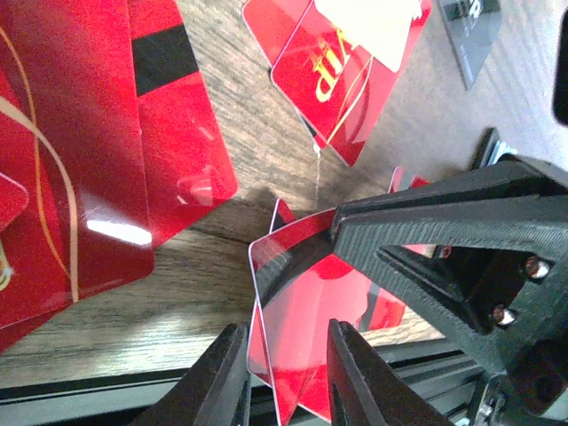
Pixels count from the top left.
[INFO] depth offset the spot at pixel (231,122) relative to the spot at pixel (188,373): 3.6 cm
[INFO] farthest of the spot at pixel (335,372) and the spot at pixel (487,216): The spot at pixel (487,216)
[INFO] the spot at pixel (268,228) depth (from camera): 12.1 cm
[INFO] measured distance the spot at pixel (335,372) to the spot at pixel (150,59): 8.3 cm
[INFO] depth of the spot at pixel (143,235): 8.9 cm
[INFO] Euclidean distance the spot at pixel (143,235) to the spot at pixel (188,373): 3.8 cm
[INFO] the spot at pixel (150,59) distance from lens: 7.8 cm
